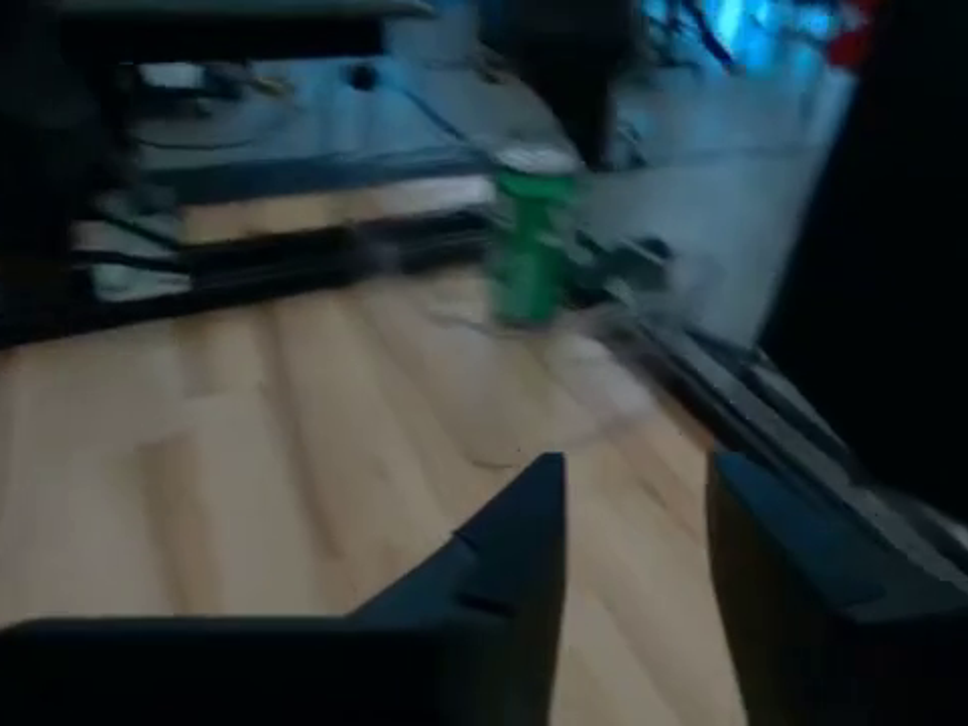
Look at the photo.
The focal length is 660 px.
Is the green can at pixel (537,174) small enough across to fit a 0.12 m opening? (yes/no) Yes
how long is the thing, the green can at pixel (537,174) 0.132 m
